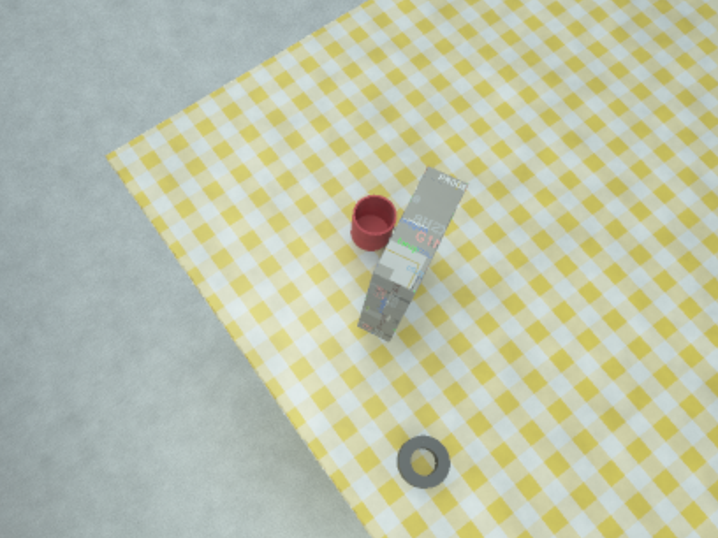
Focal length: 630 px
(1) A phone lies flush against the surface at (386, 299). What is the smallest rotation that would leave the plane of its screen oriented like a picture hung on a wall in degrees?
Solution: 0 degrees.
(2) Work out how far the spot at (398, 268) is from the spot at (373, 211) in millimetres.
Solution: 240 mm.
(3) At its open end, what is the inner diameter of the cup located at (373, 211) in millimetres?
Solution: 50 mm.
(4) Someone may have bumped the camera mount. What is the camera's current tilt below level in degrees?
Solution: 69 degrees.
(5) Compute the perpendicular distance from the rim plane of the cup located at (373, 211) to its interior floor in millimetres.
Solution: 52 mm.
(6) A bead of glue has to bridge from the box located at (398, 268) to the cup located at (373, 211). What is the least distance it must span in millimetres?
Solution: 13 mm.
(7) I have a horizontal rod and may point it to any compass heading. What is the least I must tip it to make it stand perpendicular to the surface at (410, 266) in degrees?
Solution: 90 degrees.
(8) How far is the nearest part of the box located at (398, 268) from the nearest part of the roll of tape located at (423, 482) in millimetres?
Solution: 121 mm.
